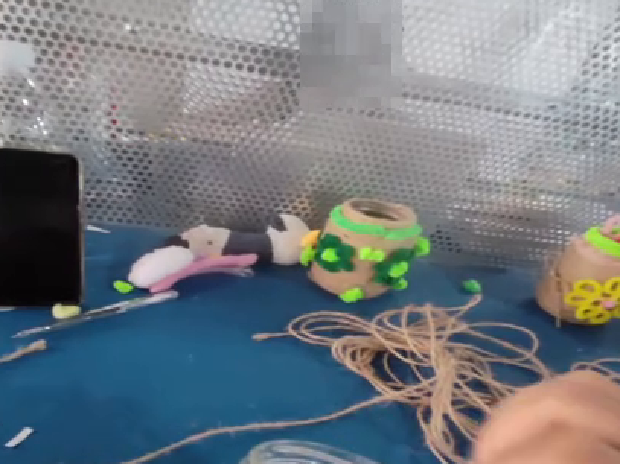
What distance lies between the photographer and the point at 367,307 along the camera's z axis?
50.7cm

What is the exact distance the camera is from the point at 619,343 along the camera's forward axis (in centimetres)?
52.1

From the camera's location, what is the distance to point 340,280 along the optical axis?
47.7 centimetres

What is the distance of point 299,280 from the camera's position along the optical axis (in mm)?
525

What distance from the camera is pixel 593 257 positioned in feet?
1.69

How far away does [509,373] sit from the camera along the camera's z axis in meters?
0.41

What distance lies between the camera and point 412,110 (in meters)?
1.55

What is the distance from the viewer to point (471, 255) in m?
0.67
